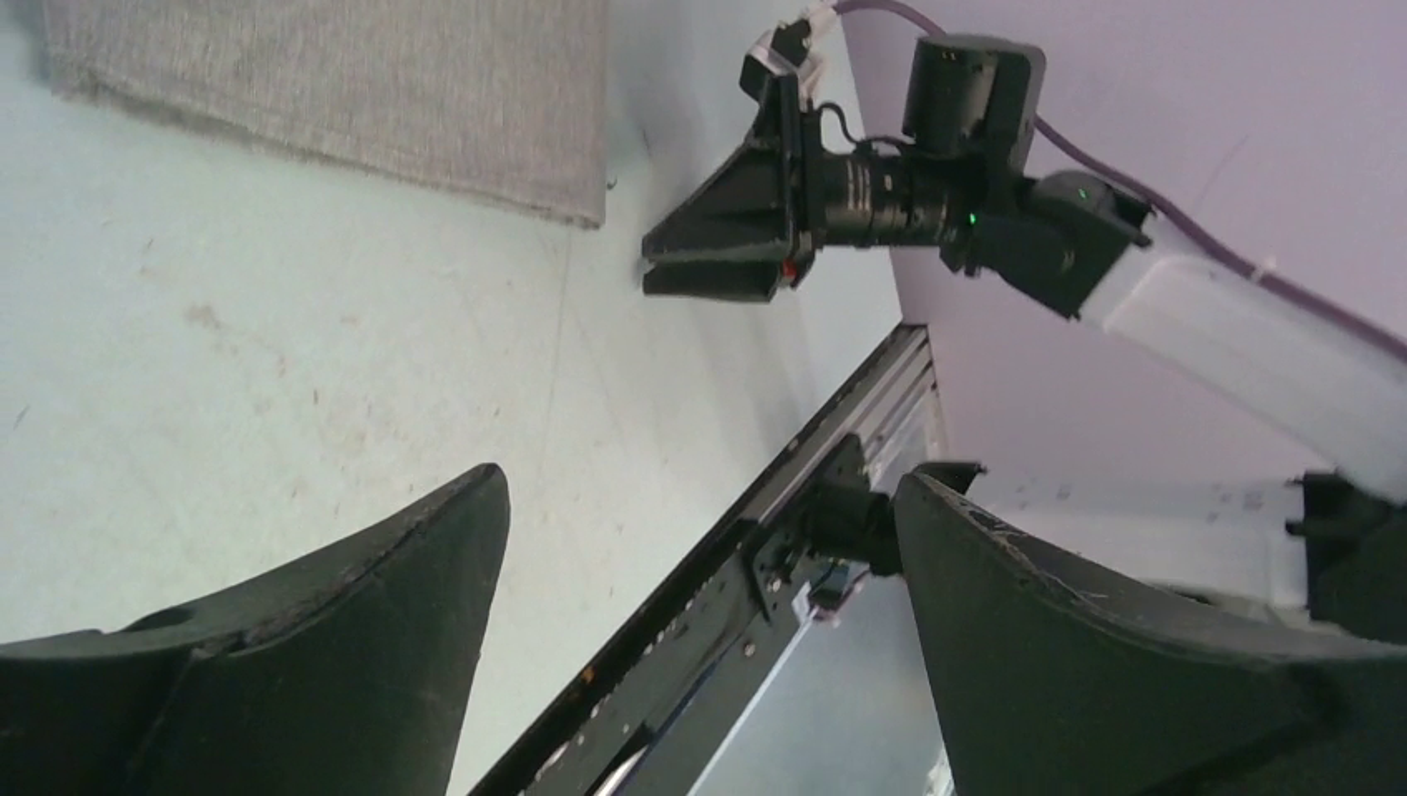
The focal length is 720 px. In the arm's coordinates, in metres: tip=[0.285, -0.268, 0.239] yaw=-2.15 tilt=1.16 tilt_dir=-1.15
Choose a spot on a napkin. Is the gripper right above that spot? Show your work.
Napkin: pixel (332, 75)
Going straight down, the gripper lands at: (267, 447)
Error right in the picture ≈ 0.025 m
Error up in the picture ≈ 0.163 m
Picture right, in the arm's axes = (cos(yaw), sin(yaw)) = (cos(-2.15), sin(-2.15)) = (-0.547, -0.837)
Picture up, in the arm's axes = (-sin(yaw), cos(yaw)) = (0.837, -0.547)
Move = error right · picture right + error up · picture up = 0.025 · (-0.547, -0.837) + 0.163 · (0.837, -0.547) = (0.123, -0.110) m
Goal = tip + move = (0.285, -0.268) + (0.123, -0.110) = (0.408, -0.378) m
Length of the move = √(0.123² + (-0.110)²) = 0.165 m
Lined up (within 0.02 m)? 0.165 ≥ 0.02, so no
